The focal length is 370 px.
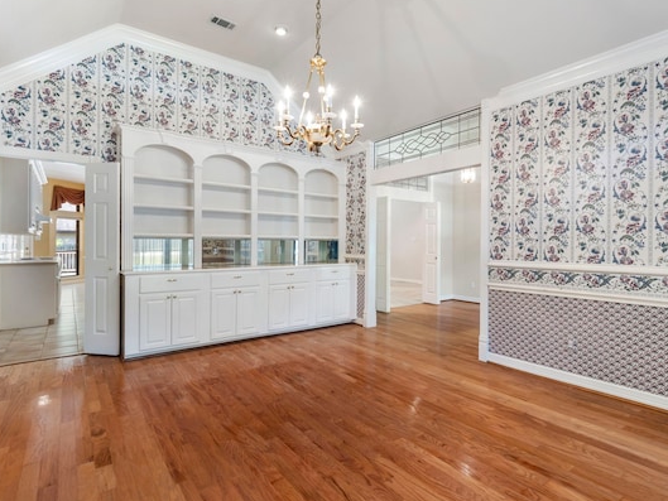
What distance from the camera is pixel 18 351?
14.6ft

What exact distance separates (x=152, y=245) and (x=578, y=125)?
484 centimetres

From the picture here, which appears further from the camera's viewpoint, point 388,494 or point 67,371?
point 67,371

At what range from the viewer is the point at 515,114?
12.1ft

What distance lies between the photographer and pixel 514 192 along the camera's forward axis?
12.2ft

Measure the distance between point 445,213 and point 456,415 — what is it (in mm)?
6177

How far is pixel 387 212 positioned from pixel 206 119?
11.8ft

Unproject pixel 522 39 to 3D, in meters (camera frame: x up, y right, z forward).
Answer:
(1.91, 1.71, 3.25)

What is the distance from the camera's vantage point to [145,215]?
474cm

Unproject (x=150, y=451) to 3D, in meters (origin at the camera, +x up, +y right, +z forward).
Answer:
(-1.22, -1.10, 2.31)

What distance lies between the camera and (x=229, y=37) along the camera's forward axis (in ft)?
15.3

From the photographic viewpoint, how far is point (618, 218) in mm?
2975

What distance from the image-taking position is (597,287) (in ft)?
10.1

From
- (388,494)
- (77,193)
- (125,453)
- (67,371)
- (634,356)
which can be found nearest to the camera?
(388,494)

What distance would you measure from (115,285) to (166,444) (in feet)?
8.12

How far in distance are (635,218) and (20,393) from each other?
17.4 ft

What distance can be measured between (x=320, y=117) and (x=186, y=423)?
8.09ft

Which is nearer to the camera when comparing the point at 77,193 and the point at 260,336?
the point at 260,336

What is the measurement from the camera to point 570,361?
328 centimetres

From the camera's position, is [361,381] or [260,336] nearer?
[361,381]

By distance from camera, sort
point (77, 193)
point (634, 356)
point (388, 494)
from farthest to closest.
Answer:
1. point (77, 193)
2. point (634, 356)
3. point (388, 494)

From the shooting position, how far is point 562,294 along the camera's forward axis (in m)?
3.32

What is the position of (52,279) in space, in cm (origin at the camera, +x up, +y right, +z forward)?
(-44, -424, 584)
